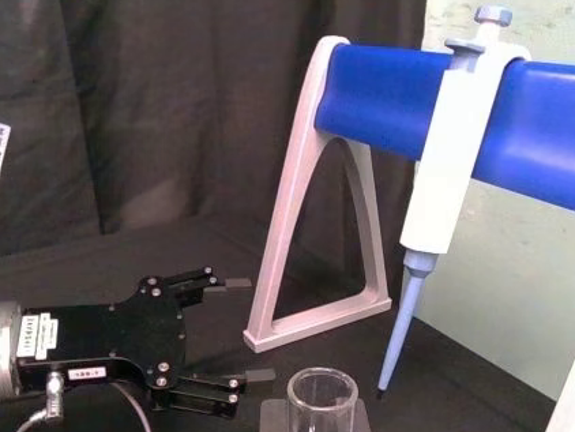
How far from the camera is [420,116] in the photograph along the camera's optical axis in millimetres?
355

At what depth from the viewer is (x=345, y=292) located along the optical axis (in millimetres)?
610

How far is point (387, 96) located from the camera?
381mm

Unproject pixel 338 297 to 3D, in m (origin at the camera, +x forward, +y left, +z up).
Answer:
(0.597, -0.057, -0.091)

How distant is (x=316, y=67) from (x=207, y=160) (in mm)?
378

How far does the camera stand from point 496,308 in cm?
84.1

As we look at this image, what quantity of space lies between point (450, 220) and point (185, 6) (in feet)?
1.729

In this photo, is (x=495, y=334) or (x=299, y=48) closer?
(x=299, y=48)

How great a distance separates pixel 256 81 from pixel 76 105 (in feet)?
0.818

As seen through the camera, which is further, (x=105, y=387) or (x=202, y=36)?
(x=202, y=36)

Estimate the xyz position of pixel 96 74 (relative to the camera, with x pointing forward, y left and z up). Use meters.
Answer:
(0.673, 0.240, 0.177)

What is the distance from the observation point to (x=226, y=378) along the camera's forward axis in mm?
316

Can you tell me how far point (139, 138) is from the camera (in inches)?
28.77

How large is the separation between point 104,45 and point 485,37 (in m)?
0.515

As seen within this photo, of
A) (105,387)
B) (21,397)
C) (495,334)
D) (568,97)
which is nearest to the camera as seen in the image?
(568,97)

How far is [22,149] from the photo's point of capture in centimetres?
64.6

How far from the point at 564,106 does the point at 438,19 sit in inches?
23.58

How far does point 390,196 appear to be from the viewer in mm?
869

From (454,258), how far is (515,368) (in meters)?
0.195

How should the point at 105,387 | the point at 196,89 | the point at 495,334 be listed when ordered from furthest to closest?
the point at 495,334 → the point at 196,89 → the point at 105,387

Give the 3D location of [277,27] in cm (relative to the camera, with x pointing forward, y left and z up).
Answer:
(75.8, 1.5, 26.1)

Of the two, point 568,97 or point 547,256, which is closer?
point 568,97

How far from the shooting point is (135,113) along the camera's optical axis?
715mm
